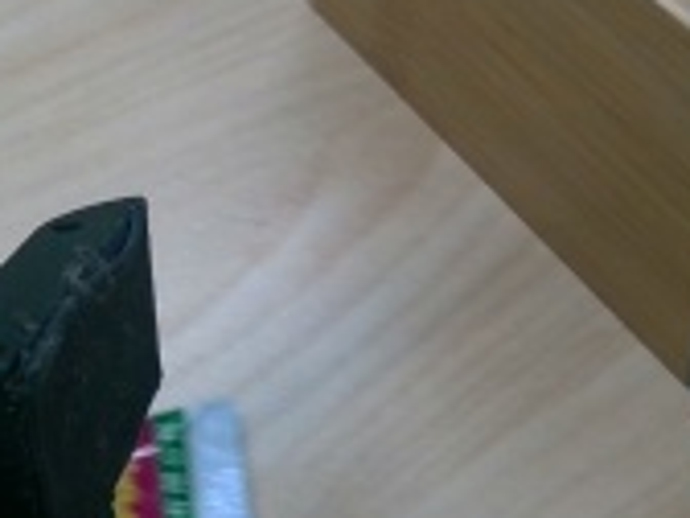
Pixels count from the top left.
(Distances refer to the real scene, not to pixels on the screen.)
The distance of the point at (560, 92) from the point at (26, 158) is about 12 cm.
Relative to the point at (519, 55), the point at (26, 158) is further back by 3 cm.
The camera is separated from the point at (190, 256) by 20 cm.
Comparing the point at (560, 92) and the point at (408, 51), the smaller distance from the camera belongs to the point at (560, 92).
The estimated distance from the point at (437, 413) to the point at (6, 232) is 10 cm.
